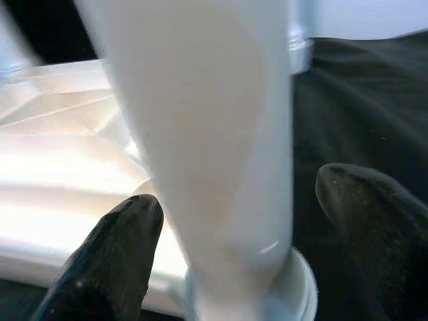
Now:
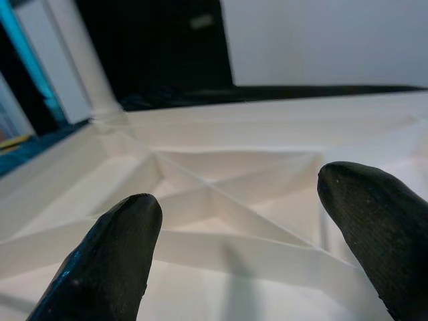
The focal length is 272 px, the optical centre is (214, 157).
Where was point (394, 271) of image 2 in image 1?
on the gripper
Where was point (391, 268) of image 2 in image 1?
on the gripper
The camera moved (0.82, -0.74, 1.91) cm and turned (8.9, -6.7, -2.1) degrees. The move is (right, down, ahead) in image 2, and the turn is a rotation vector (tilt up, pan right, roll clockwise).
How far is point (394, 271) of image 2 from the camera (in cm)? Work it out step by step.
Match in image 1: it moves with the camera, so can't triangulate
Depth by eye ≈ 6.5 cm
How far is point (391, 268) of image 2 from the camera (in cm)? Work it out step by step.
Match in image 1: it moves with the camera, so can't triangulate
Depth by eye ≈ 6.6 cm
